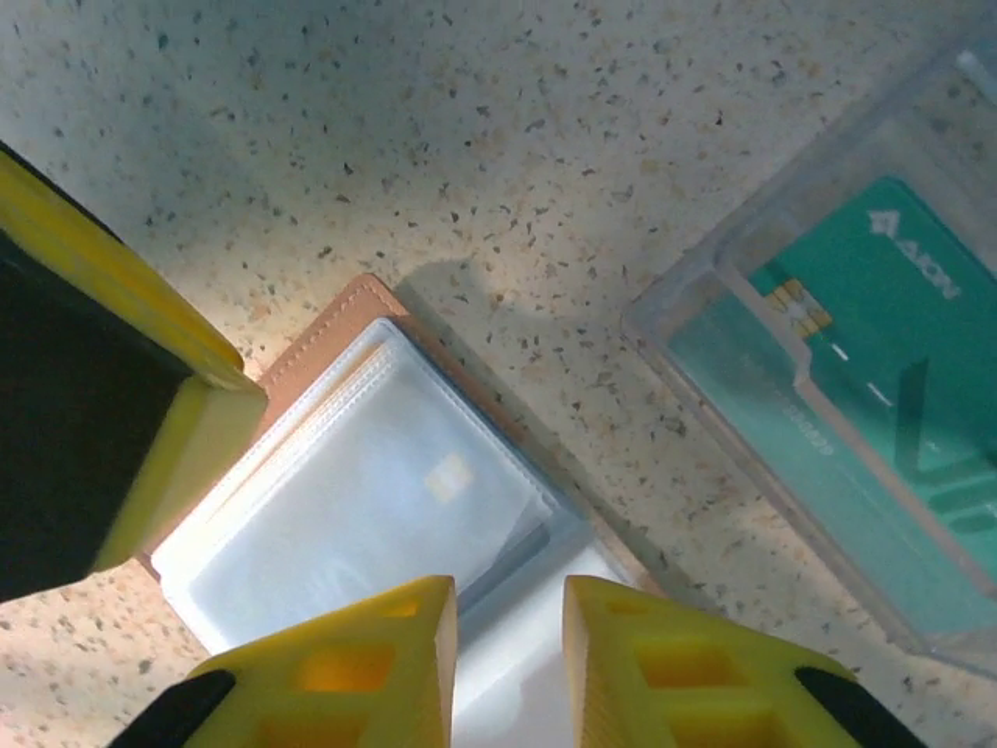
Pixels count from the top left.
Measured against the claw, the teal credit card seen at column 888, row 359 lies right.
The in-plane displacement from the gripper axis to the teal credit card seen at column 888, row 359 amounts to 0.068 metres to the right and 0.027 metres up.
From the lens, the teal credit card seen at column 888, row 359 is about 0.109 metres away.
